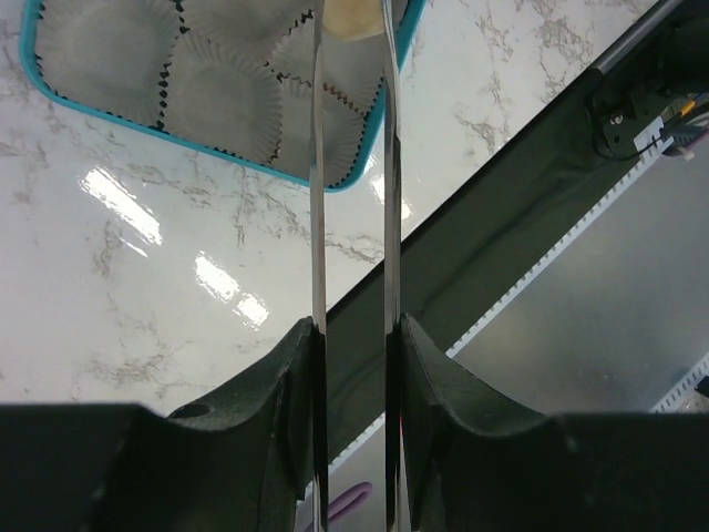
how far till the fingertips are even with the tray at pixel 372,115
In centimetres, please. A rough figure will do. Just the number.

18

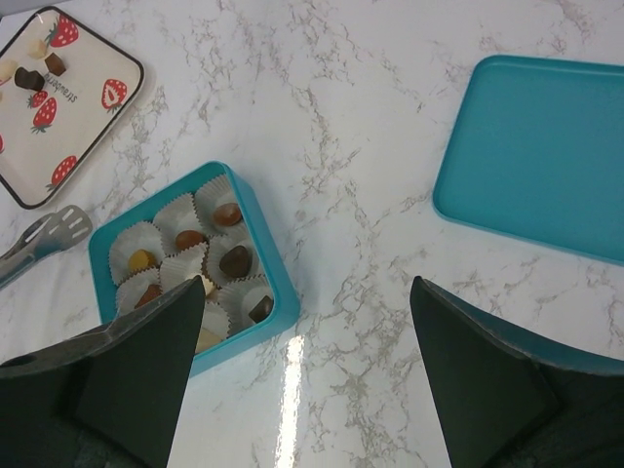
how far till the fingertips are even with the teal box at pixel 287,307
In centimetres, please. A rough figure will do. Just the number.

9

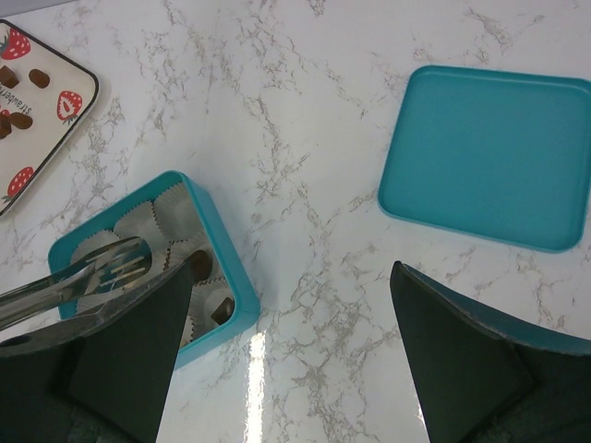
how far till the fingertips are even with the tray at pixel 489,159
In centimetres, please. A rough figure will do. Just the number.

21

